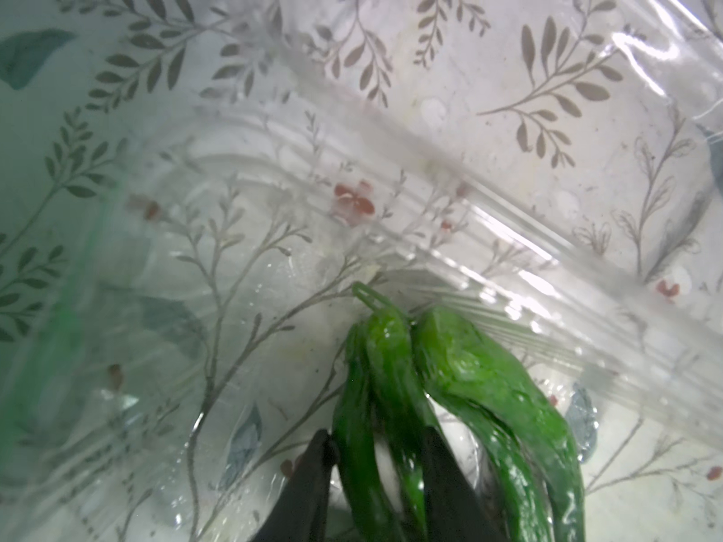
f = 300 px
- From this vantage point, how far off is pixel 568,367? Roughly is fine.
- ~11 centimeters
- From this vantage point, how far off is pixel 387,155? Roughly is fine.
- ~10 centimeters
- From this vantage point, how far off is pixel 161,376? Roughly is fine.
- ~10 centimeters
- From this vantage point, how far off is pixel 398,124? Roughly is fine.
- ~10 centimeters
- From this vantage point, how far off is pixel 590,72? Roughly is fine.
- ~10 centimeters
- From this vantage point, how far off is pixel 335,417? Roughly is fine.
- ~10 centimeters
